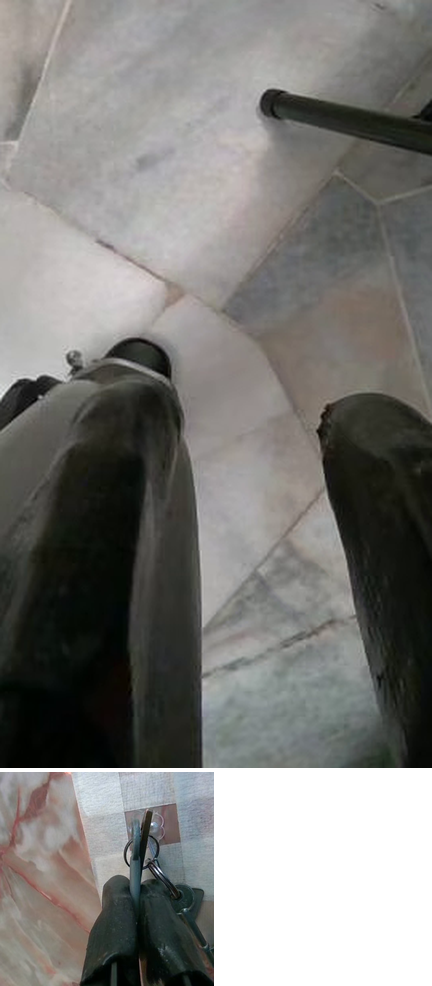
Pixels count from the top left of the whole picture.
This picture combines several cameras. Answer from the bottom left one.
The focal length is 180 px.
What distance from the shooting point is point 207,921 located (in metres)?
0.108

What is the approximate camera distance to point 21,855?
0.176 m

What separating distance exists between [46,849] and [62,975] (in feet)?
0.528

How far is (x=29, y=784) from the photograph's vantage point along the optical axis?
5.49 inches

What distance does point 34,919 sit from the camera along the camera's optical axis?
8.25 inches

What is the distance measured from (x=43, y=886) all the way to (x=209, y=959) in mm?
150

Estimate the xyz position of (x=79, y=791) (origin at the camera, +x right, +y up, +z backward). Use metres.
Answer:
(-0.018, 0.058, -0.120)

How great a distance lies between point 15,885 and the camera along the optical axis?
202 millimetres

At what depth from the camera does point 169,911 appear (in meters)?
0.068

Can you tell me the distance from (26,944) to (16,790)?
18.6 centimetres

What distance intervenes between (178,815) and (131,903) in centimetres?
5.6

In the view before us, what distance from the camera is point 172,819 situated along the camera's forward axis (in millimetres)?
98

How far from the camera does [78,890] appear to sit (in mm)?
157

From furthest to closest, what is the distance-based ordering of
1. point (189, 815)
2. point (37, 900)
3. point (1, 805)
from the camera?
point (37, 900) → point (1, 805) → point (189, 815)

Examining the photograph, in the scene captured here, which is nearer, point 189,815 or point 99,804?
point 189,815

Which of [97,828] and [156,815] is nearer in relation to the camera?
[156,815]

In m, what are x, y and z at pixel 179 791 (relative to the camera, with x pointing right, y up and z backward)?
(0.038, 0.046, -0.091)
